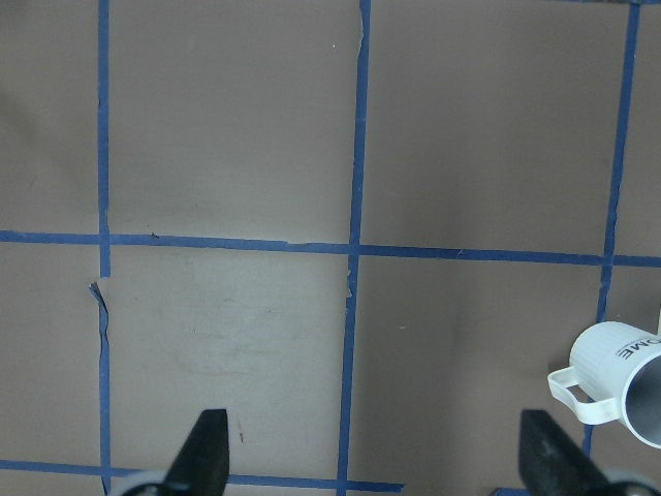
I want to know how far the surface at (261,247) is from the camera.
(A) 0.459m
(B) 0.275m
(A)
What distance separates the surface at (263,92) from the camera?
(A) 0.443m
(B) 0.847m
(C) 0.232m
(A)
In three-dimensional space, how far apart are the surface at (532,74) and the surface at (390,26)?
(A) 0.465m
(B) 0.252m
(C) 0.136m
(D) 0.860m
(C)
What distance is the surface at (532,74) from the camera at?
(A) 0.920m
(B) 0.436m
(B)
